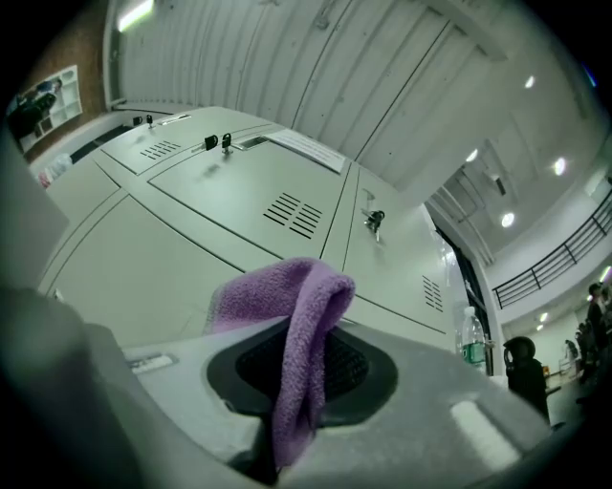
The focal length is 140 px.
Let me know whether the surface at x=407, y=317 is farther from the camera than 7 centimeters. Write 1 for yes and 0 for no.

1

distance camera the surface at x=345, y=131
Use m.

About 1.147 meters from the camera.

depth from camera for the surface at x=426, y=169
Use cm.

Roughly 93.3 centimeters from the viewpoint.

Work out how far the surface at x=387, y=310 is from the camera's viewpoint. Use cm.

It's roughly 16.2 centimeters from the lens.

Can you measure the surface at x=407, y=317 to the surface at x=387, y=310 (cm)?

Roughly 4.4 centimeters in a straight line.

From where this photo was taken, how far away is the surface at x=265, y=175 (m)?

About 0.220 meters from the camera.

